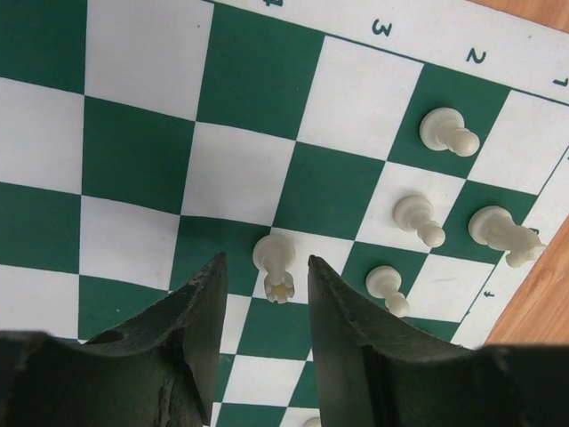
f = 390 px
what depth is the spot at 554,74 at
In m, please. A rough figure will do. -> The camera is 0.15 metres from the spot at 554,74.
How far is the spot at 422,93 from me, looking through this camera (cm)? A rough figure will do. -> Roughly 14 centimetres from the viewpoint.
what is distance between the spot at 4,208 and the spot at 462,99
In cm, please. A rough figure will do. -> My estimate is 17 centimetres.
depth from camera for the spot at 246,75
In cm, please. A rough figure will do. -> I'd say 13 centimetres.
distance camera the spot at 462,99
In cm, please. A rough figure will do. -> Around 14 centimetres.
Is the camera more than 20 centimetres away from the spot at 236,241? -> no
